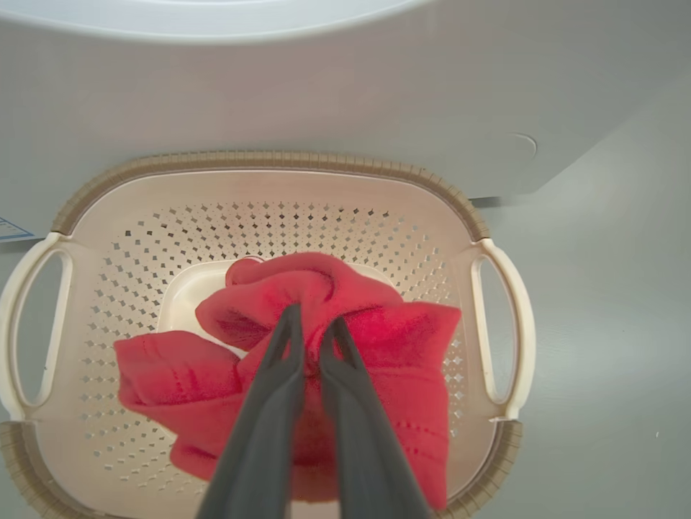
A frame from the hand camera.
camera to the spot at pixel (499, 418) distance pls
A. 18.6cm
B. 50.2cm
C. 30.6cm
A

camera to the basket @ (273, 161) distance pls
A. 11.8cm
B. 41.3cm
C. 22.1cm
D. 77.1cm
C

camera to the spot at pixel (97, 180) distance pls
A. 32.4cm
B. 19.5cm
B

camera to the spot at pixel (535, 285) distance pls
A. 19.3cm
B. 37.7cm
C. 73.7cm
B

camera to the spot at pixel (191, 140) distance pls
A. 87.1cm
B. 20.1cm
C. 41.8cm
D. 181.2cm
B

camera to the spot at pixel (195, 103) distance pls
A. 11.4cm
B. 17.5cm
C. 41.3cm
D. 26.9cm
B

